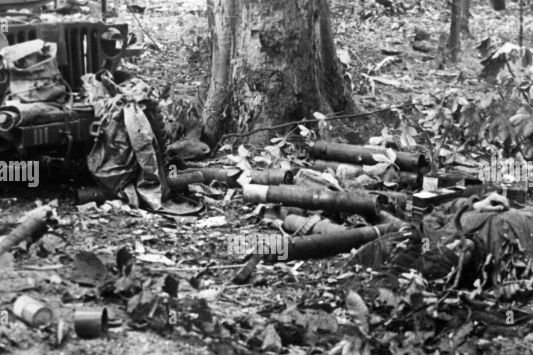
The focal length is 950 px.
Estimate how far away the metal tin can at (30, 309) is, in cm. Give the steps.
Edge pixels: (13, 303), (52, 321)
True size ≈ 20.8 cm
Size in pixels = √((52 - 13)² + (321 - 303)²) = 43 px
Depth = focal length × true size / size in pixels = 950 × 20.8 / 43 = 459.5 cm
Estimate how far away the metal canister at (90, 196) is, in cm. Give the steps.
Edge pixels: (75, 197), (108, 197)
True size ≈ 24.8 cm
Size in pixels = 108 - 75 = 33 px
Depth = focal length × true size / size in pixels = 950 × 24.8 / 33 = 713.9 cm
